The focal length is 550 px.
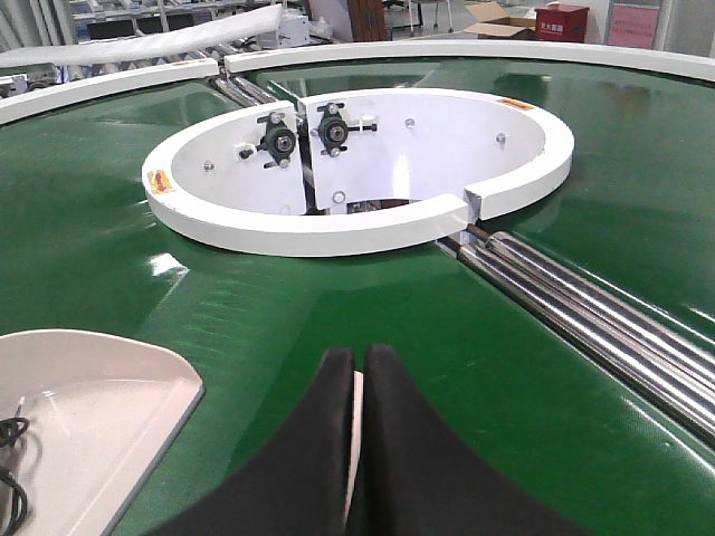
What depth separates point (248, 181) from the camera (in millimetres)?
1024

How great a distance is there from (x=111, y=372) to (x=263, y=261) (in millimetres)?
203

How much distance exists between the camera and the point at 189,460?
0.392 m

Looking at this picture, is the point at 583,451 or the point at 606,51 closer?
the point at 583,451

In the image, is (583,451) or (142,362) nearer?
(583,451)

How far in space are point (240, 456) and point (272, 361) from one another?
9.7 cm

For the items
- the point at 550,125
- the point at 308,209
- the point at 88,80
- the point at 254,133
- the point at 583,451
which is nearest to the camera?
the point at 583,451

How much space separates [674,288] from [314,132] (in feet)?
2.377

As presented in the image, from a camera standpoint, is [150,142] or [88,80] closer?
[150,142]

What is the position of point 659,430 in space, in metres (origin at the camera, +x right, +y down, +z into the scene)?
(0.213, 0.126, 0.393)

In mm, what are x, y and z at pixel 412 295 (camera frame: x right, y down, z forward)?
(55, 44, 547)

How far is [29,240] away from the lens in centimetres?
70.1

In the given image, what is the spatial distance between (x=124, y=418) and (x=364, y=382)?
0.382 metres

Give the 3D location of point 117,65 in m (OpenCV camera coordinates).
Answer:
(-0.804, -0.627, 1.869)

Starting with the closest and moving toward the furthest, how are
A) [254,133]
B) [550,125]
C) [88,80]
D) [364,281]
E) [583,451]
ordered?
[583,451] → [364,281] → [550,125] → [254,133] → [88,80]

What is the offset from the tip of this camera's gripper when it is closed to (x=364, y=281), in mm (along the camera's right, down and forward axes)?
(8, 2, 450)

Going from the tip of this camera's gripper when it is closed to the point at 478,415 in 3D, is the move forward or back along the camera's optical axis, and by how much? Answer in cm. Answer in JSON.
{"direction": "forward", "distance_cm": 28.9}

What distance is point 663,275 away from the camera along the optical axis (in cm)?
55.9

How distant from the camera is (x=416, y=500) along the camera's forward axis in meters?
0.071

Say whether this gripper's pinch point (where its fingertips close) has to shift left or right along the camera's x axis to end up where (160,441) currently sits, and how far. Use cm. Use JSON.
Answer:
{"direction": "left", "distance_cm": 14.4}

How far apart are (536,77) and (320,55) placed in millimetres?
597

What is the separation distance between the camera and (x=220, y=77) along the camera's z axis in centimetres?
145.6

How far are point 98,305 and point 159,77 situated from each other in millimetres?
992

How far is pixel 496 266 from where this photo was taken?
0.593 meters

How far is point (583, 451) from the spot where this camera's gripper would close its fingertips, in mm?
324

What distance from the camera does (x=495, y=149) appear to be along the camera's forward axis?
99.9 cm

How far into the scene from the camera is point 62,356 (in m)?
0.450
